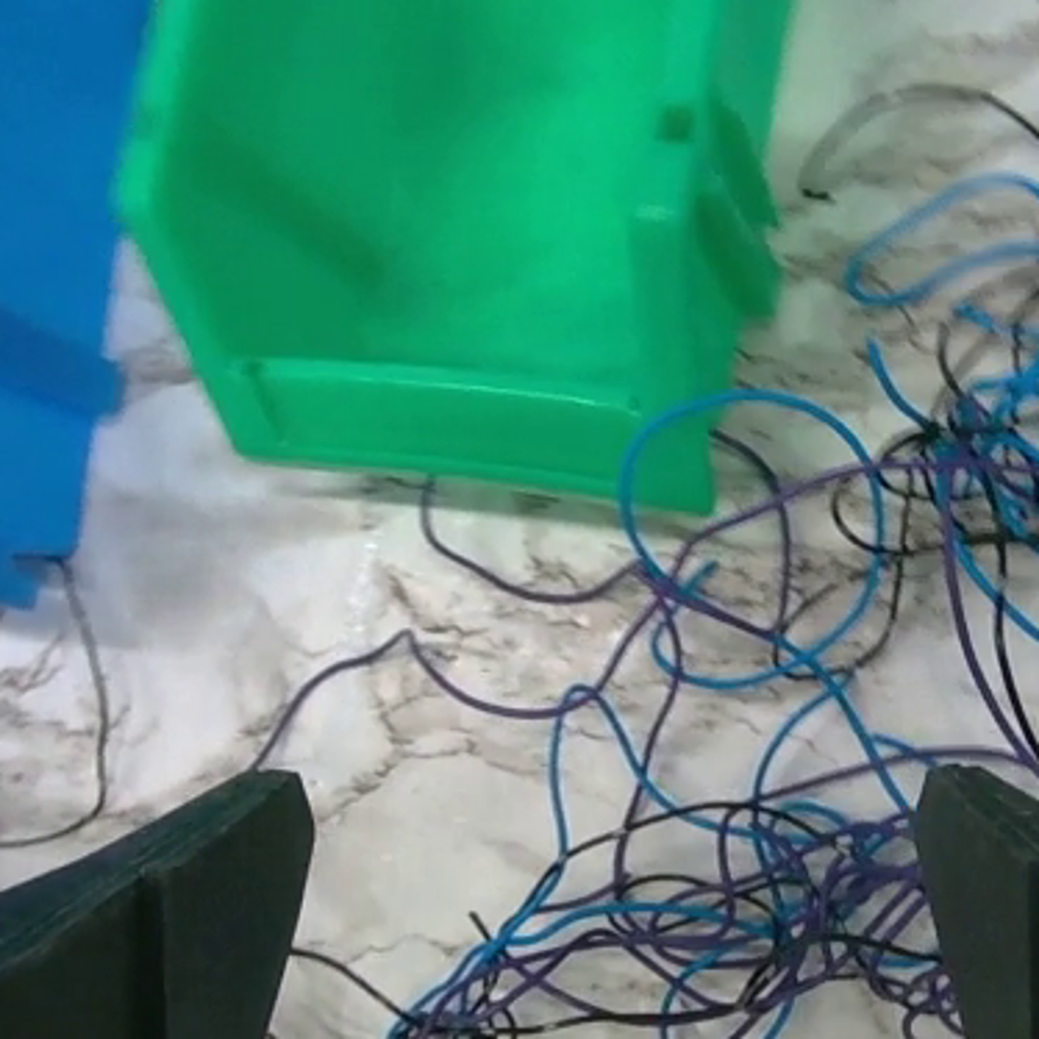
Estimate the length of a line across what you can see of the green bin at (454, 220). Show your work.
Physical size ≈ 12.8 cm
Edge pixels: (134, 237), (765, 237)
Size in the image = 765 - 134 = 631 px
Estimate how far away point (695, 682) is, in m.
0.26
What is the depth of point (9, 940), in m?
0.09
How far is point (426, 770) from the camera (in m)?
0.27
